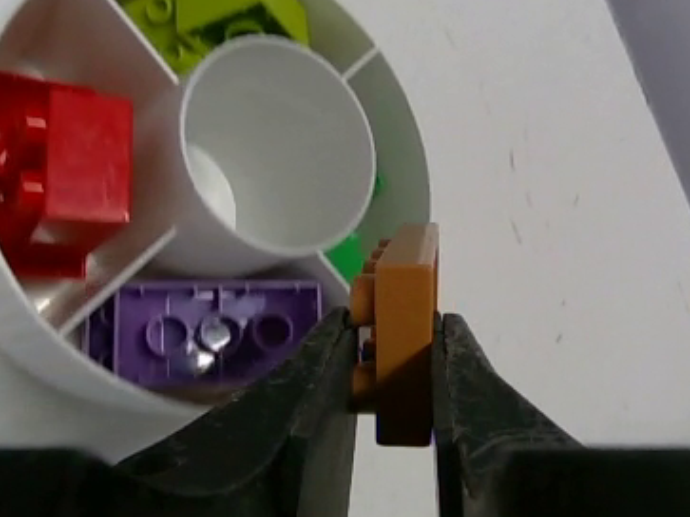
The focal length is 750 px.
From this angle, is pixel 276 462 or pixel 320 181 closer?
pixel 276 462

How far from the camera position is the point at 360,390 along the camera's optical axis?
0.102m

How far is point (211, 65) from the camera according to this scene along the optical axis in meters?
0.208

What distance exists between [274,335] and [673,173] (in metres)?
0.404

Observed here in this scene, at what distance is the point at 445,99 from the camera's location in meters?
0.415

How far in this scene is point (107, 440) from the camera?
289 millimetres

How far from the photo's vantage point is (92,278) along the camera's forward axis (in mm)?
223

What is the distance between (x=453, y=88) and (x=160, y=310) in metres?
0.244

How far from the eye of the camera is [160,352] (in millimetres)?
236

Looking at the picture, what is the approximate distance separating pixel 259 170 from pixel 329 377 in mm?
169

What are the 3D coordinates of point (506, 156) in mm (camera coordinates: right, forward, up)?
(96, 437, 61)

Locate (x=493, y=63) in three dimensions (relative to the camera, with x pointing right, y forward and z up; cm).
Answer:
(9.0, 44.2, 11.8)

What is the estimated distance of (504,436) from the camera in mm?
83

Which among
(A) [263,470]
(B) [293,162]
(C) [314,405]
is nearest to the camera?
(A) [263,470]

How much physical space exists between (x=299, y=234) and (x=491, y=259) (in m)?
0.201

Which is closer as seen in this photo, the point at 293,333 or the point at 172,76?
the point at 172,76

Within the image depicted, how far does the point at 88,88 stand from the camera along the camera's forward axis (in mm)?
247

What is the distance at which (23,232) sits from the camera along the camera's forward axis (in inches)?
7.97

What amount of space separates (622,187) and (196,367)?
0.359 metres

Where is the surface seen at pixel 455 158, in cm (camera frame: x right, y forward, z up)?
(6.2, 41.2, 5.6)

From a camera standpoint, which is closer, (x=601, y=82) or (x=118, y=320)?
(x=118, y=320)

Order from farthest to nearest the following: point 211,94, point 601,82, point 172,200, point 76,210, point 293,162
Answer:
1. point 601,82
2. point 293,162
3. point 211,94
4. point 172,200
5. point 76,210
